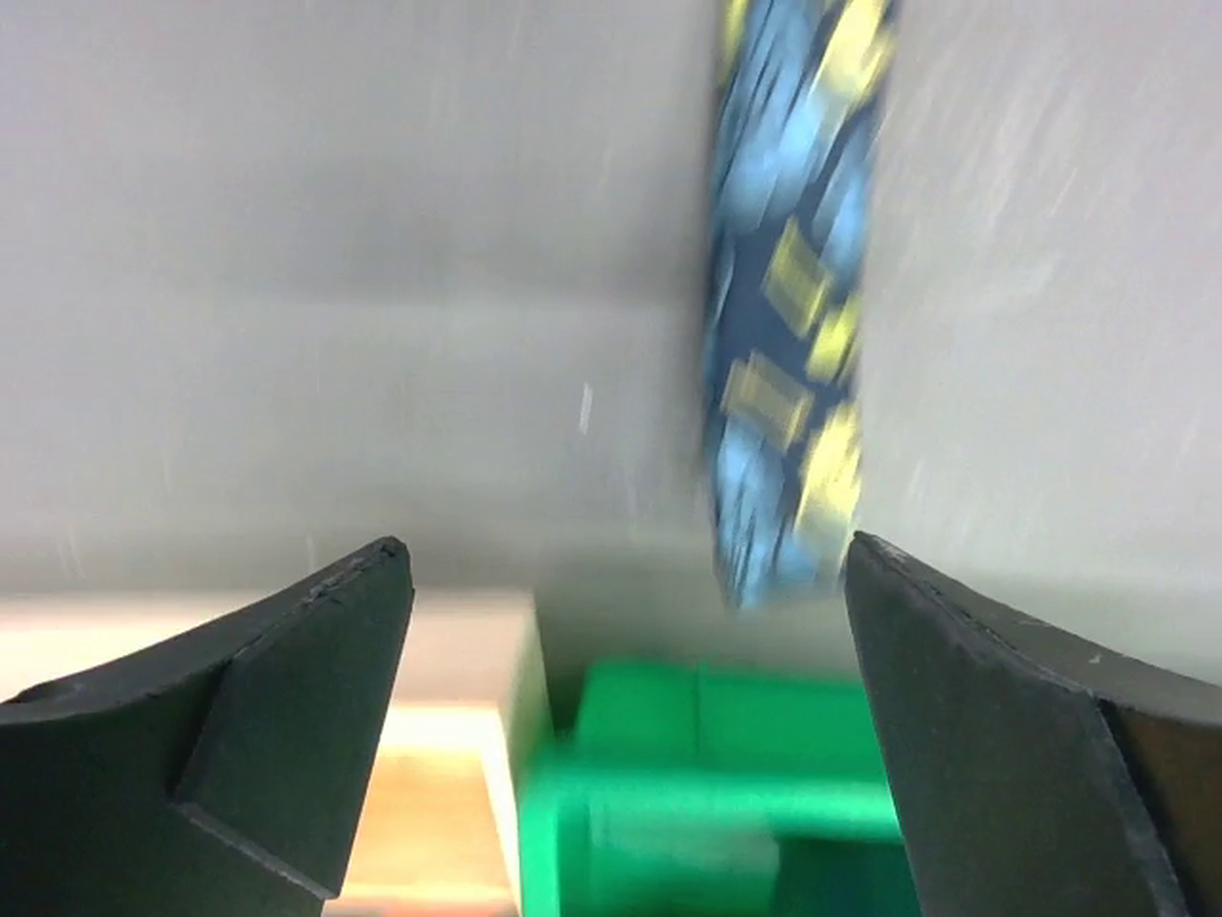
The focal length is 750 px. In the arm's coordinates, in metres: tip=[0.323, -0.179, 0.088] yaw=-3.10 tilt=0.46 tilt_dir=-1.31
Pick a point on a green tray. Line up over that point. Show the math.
Green tray: at (707, 791)
Going straight down, the gripper lands at: (656, 421)
Error right in the picture ≈ 0.019 m
Error up in the picture ≈ -0.077 m
Picture right, in the arm's axes = (cos(yaw), sin(yaw)) = (cos(-3.10), sin(-3.10)) = (-0.999, -0.042)
Picture up, in the arm's axes = (-sin(yaw), cos(yaw)) = (0.042, -0.999)
Move = error right × picture right + error up × picture up = 0.019 × (-0.999, -0.042) + (-0.077) × (0.042, -0.999) = (-0.022, 0.076) m
Goal = tip + move = (0.323, -0.179) + (-0.022, 0.076) = (0.301, -0.103) m
Distance to move = √((-0.022)² + 0.076²) = 0.079 m
Already lined up (within 0.02 m)? 0.079 ≥ 0.02, so no
